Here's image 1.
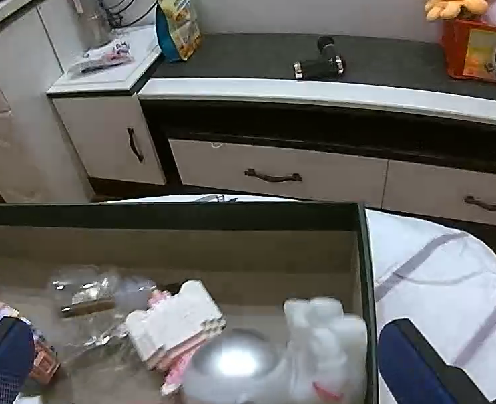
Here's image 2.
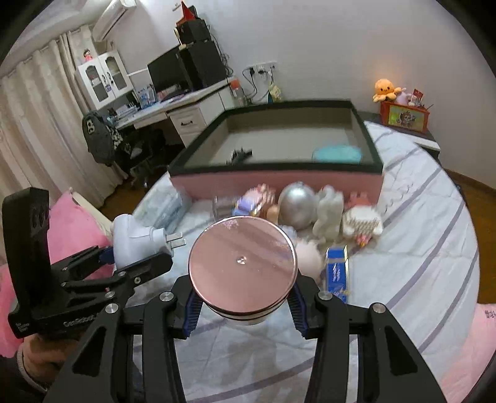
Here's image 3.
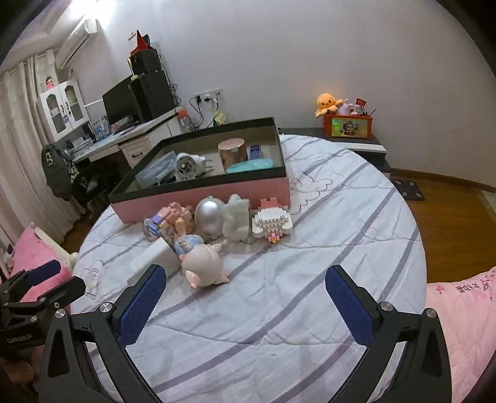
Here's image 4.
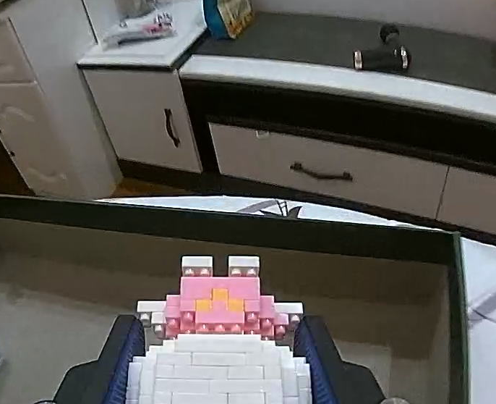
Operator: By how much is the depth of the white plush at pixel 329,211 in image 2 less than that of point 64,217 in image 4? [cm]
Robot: 5 centimeters
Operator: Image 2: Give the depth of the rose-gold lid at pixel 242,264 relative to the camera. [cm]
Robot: Around 8 centimeters
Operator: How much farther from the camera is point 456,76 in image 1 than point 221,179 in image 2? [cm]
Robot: 68 centimeters
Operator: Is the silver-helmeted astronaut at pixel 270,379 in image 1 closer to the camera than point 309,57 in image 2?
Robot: Yes
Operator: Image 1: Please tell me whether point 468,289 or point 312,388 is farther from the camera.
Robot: Point 468,289
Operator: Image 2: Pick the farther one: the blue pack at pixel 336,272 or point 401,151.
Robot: Point 401,151
